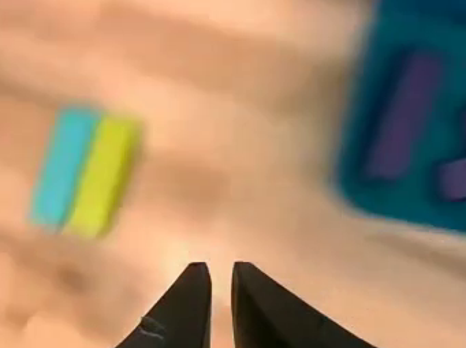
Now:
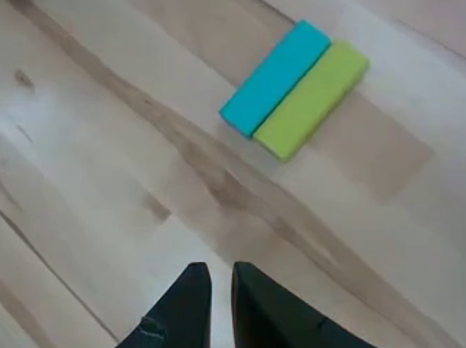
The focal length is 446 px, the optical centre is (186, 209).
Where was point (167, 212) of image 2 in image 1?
[27, 315]
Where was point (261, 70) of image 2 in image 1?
[47, 163]
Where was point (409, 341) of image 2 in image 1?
hidden
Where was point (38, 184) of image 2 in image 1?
out of view
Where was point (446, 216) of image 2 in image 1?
[254, 228]
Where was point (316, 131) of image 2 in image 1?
[121, 195]
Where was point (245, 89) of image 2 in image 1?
[40, 186]
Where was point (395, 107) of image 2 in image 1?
[177, 149]
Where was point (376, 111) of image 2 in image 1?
[163, 158]
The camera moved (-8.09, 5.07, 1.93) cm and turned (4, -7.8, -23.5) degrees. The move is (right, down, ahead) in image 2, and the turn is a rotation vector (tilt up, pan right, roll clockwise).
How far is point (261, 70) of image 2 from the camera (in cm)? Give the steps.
In image 1: (47, 163)
Lens distortion: small
Corrected for the turn = (47, 163) rotated by (-4, 7.8, 23.5) degrees = (133, 157)
Parallax in x = 133 - 261 = -128 px
Pixels from centre = 133 - 186 = -53 px
Depth = (focal length * move right - pixels from centre * move ahead) / parallax = (446 * (-8.09) - (-53) * 1.93) / (-128) = (-3608.14 - (-102.29)) / (-128) = -3505.85 / (-128) = 27.4 cm
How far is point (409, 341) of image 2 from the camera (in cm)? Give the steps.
In image 1: hidden, so can't triangulate
Depth by eye ≈ 24.9 cm
